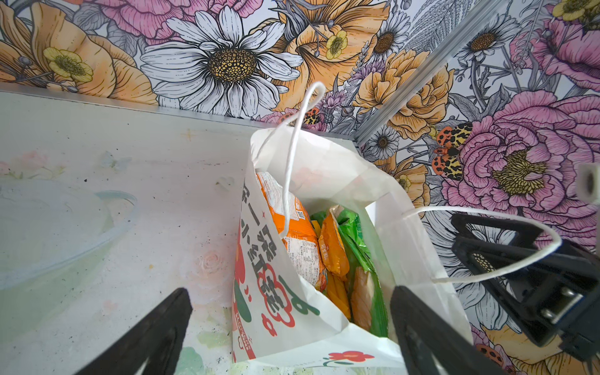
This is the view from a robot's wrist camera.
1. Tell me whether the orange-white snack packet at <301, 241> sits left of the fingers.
nope
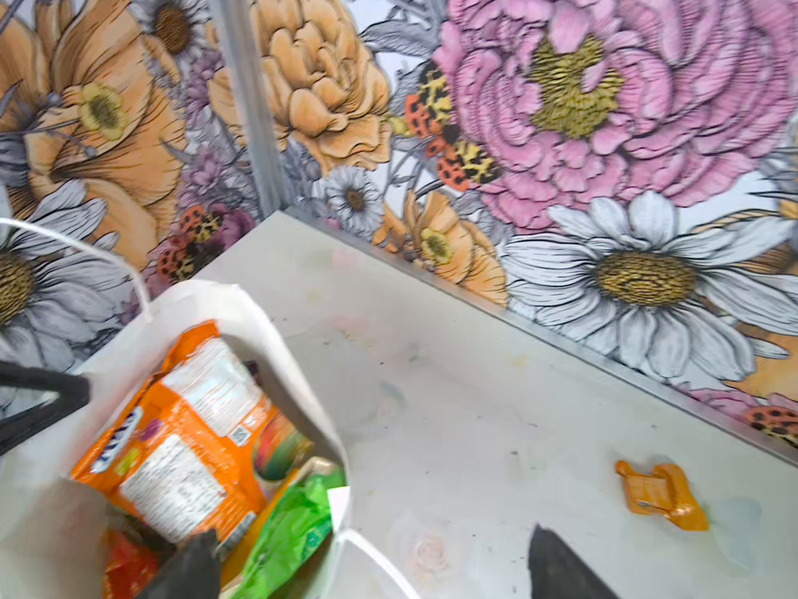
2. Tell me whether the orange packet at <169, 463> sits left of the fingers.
yep
